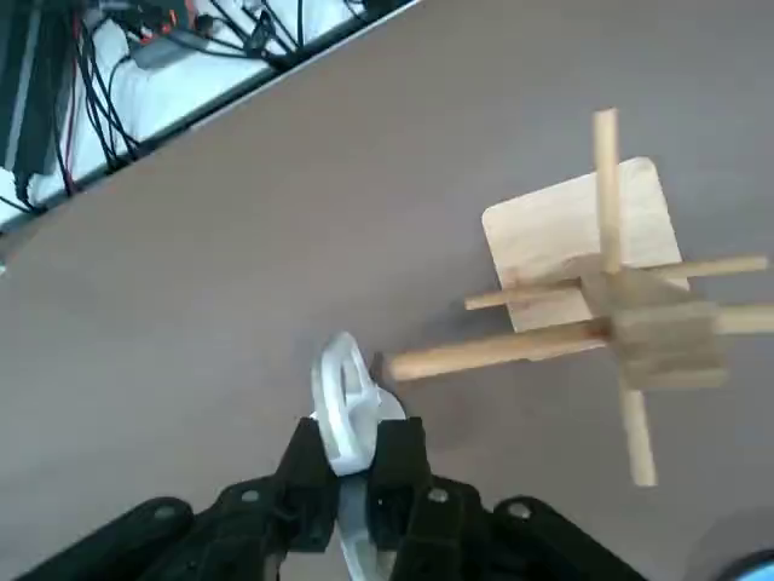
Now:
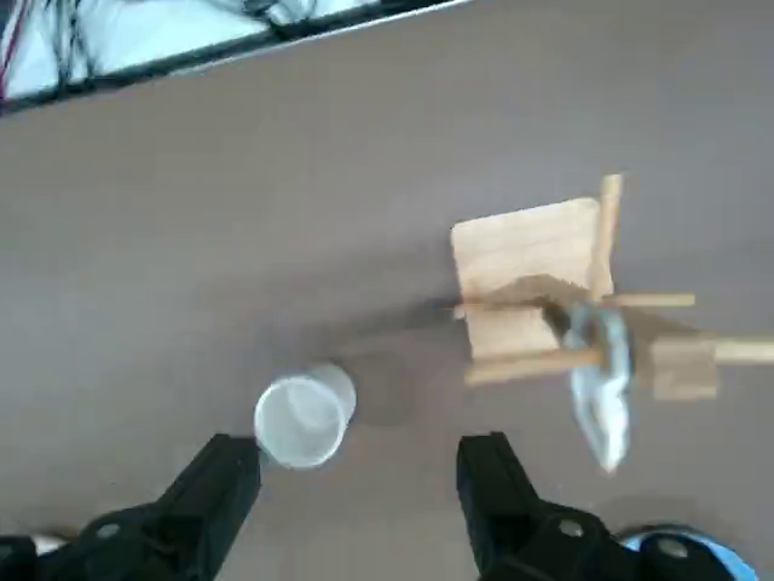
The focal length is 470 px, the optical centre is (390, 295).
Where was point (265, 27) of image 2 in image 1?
[264, 64]
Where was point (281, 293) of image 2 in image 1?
[322, 316]
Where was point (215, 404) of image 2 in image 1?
[281, 434]
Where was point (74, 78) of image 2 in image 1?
[118, 153]
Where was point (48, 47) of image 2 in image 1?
[95, 132]
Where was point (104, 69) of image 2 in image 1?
[141, 137]
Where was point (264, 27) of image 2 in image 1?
[263, 64]
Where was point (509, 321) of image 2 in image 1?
[561, 308]
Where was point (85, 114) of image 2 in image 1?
[131, 182]
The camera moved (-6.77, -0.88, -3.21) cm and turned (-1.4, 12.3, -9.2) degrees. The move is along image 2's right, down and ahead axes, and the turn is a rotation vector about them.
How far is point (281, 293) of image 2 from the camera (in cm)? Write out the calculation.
Match in image 1: (322, 316)
Lens distortion: small
With the camera's turn undone = (322, 316) rotated by (1.4, -12.3, 9.2) degrees = (213, 285)
Disparity in x = 213 - 281 = -68 px
Pixels from centre = 213 - 390 = -177 px
Depth = (focal length · move right - pixels from centre · move ahead) / disparity = (470 · (-6.77) - (-177) · (-3.21)) / (-68) = (-3181.9 - 568.17) / (-68) = -3750.07 / (-68) = 55.1 cm
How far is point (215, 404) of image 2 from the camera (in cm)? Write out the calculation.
Match in image 1: (281, 434)
Lens distortion: small
With the camera's turn undone = (281, 434) rotated by (1.4, -12.3, 9.2) degrees = (146, 403)
Disparity in x = 146 - 215 = -69 px
Pixels from centre = 146 - 390 = -244 px
Depth = (focal length · move right - pixels from centre · move ahead) / disparity = (470 · (-6.77) - (-244) · (-3.21)) / (-69) = (-3181.9 - 783.24) / (-69) = -3965.14 / (-69) = 57.5 cm
